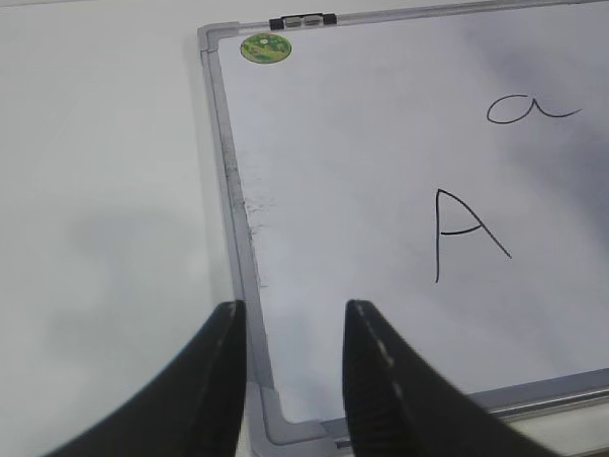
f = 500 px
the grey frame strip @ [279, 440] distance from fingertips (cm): 18.6
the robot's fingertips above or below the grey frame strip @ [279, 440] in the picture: above
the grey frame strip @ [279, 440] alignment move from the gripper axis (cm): 0.7 to the left, then 14.7 down
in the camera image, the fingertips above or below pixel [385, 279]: below
